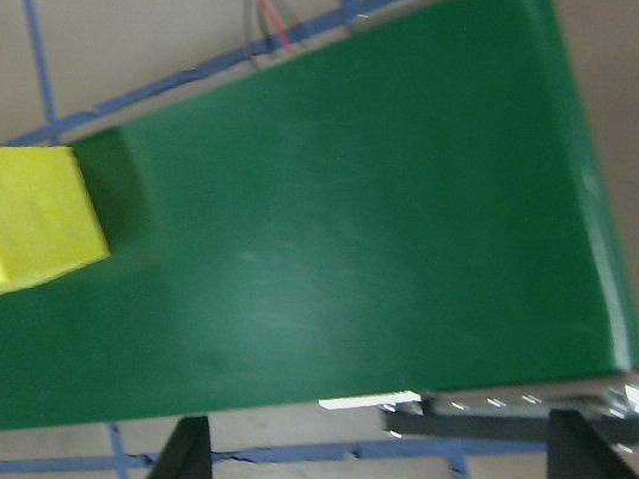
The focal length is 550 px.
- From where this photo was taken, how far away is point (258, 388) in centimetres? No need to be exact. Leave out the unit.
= 26
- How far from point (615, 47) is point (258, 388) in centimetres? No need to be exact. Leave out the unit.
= 24
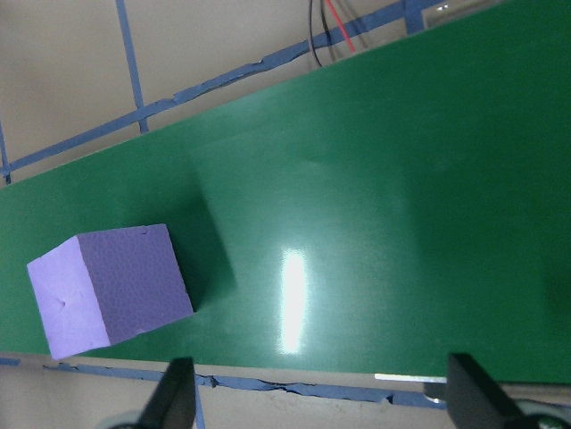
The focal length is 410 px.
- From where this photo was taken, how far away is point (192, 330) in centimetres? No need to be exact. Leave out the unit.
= 26
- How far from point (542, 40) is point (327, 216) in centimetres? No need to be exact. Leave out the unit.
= 11
